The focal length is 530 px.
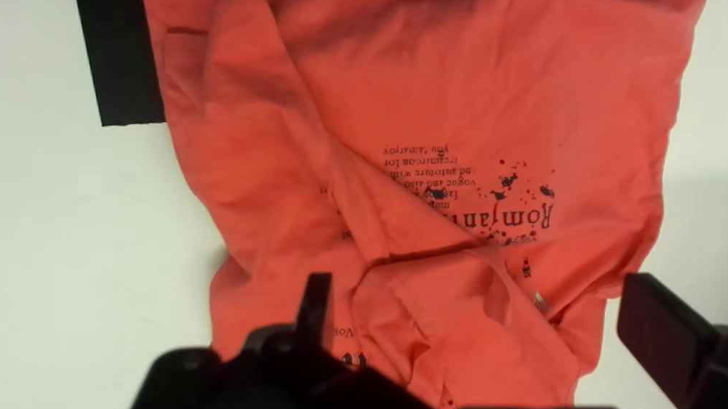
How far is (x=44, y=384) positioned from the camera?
420 millimetres

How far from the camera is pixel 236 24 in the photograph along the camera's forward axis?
32.1 cm

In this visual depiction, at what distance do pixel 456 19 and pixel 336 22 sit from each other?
0.08 m

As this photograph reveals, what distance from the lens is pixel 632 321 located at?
15.0 cm

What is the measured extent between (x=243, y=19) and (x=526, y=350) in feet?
1.14

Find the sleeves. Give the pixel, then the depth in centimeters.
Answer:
(443, 288), 39.8 centimeters

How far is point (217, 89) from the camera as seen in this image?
0.33 meters

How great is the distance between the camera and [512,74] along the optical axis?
0.37 meters

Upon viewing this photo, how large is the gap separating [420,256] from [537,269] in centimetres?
12.1

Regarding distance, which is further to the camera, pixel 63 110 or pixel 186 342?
pixel 186 342

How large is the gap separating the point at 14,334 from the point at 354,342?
0.864 feet

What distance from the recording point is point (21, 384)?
418mm

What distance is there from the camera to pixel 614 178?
43.7 centimetres

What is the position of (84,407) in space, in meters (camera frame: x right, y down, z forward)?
(-0.228, 0.166, 0.431)

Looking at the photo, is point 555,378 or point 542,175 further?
point 555,378

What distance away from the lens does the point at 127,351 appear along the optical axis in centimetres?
42.3

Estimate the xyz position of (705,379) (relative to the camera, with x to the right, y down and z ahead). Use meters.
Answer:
(0.061, 0.031, 0.093)

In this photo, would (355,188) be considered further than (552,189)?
No
